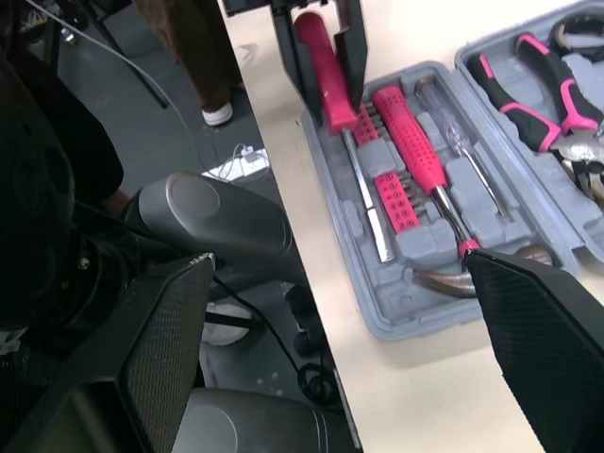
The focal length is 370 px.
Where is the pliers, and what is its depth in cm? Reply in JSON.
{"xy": [573, 142], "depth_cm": 23.2}
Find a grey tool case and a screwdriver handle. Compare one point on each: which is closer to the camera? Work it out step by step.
Grey tool case: at (550, 214), depth: about 21.4 cm
Screwdriver handle: at (413, 146), depth: about 26.1 cm
Comparison: 21.4 < 26.1
Answer: grey tool case
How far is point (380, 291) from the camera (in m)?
0.227
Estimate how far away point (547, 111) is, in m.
0.251
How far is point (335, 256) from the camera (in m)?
0.255
